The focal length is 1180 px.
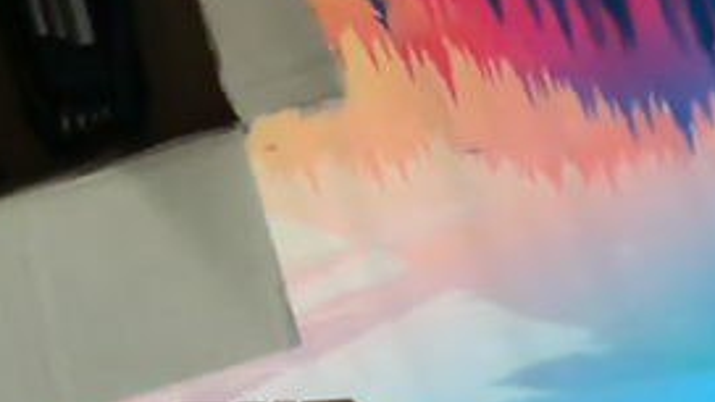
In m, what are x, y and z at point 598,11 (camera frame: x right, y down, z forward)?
(0.090, -0.071, 0.450)

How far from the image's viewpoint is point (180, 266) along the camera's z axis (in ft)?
0.959

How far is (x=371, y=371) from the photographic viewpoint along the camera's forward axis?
45.5cm

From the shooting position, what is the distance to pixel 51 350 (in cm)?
28.9

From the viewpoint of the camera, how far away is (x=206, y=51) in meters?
0.428

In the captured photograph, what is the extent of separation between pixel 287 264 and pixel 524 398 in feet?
0.338

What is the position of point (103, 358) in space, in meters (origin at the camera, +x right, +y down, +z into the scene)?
(-0.062, 0.038, 0.289)

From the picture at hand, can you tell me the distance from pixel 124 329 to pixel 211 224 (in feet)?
0.109

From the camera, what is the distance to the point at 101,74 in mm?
412

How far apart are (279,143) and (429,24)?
7.2cm

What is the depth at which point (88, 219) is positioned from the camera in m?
0.295

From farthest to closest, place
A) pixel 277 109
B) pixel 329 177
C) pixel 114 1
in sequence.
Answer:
pixel 329 177, pixel 114 1, pixel 277 109

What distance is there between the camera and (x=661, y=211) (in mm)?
459

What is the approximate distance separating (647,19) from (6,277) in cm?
26.7

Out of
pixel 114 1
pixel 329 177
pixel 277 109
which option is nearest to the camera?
pixel 277 109

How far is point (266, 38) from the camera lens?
26.9 cm

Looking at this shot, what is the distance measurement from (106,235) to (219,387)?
169 millimetres

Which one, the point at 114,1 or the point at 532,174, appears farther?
the point at 532,174

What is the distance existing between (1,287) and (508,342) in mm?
223

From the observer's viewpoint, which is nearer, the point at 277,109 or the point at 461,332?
the point at 277,109

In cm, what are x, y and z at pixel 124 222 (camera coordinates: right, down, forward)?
(-5.8, 0.5, 29.4)

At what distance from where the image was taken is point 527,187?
0.454 m

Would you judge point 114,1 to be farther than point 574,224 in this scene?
No
